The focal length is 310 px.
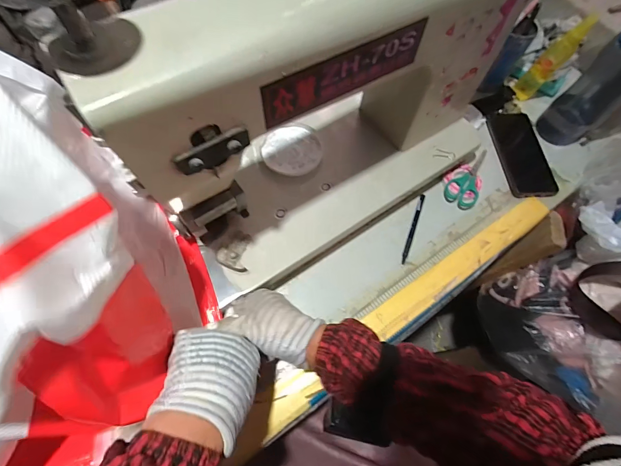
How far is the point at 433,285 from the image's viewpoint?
440 mm

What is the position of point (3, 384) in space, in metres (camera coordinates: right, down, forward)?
(-0.163, 0.081, 0.170)

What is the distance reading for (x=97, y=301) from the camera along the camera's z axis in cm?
19.8

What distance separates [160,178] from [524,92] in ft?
2.111

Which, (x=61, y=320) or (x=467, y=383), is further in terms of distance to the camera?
(x=467, y=383)

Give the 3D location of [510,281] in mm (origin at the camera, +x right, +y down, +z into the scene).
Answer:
(374, 92, 572)

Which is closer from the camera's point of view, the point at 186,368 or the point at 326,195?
the point at 186,368

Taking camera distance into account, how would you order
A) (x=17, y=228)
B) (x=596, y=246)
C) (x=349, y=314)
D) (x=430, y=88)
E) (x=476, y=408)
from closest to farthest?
(x=17, y=228) → (x=476, y=408) → (x=430, y=88) → (x=349, y=314) → (x=596, y=246)

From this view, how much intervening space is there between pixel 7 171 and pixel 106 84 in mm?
71

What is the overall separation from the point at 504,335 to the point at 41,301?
2.191 feet

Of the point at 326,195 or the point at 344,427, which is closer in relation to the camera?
the point at 344,427

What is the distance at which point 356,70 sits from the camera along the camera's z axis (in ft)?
0.879

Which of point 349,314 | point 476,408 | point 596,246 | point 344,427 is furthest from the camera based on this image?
point 596,246

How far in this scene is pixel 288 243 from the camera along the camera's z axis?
40.8 cm

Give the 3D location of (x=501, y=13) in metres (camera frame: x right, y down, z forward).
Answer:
(0.201, -0.230, 0.324)

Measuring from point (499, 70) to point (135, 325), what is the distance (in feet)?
2.186

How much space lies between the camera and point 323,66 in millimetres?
245

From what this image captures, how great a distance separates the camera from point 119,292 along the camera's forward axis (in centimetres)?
22.0

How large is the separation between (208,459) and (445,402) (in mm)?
194

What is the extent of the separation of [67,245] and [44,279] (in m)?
0.024

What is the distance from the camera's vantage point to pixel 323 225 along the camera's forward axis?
16.58 inches

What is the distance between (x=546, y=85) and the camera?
584 millimetres

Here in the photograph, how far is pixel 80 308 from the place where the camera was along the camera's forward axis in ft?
0.608
